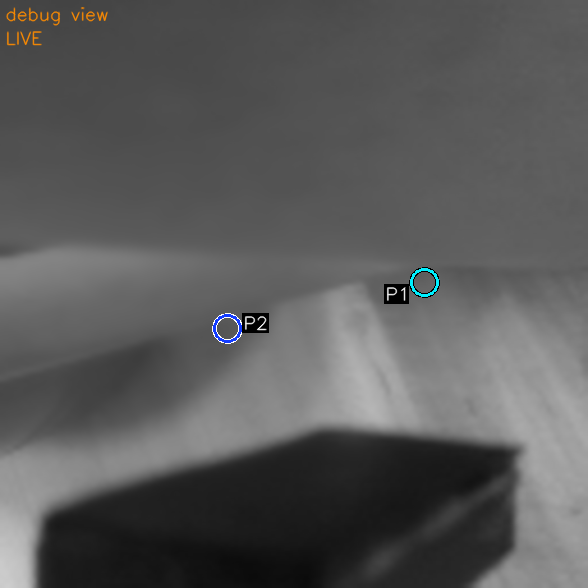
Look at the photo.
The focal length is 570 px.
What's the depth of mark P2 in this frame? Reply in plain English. Measured from the camera, mark P2 is 0.117 m away.
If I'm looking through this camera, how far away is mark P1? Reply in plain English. The z-distance from the camera to mark P1 is 0.099 m.
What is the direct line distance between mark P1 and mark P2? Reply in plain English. The distance separating mark P1 and mark P2 is roughly 0.034 m.
